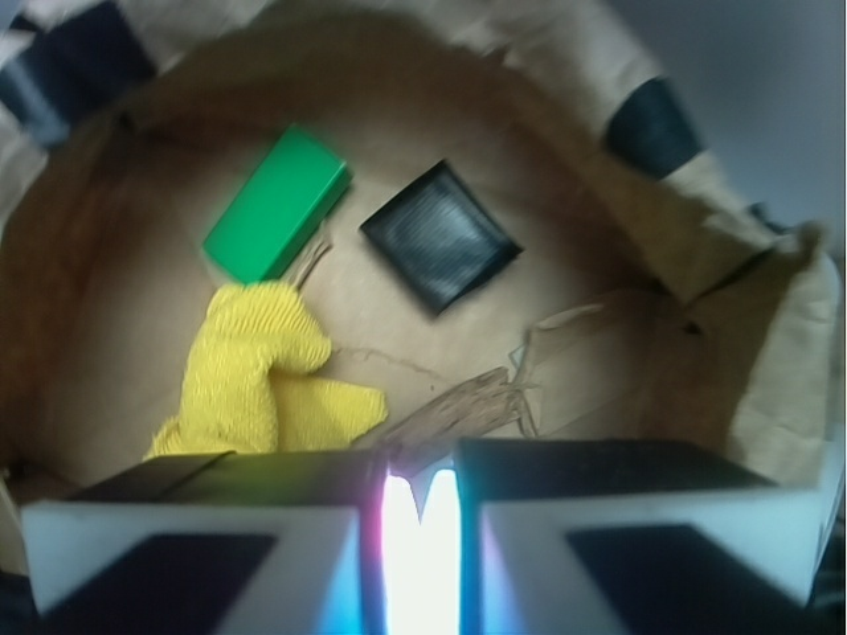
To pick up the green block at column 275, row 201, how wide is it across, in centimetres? 3.2
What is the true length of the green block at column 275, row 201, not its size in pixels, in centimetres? 6.2
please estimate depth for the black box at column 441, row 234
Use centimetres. 16.5
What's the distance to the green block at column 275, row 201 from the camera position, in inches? 6.6
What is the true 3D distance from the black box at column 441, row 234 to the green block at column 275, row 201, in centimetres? 6.5
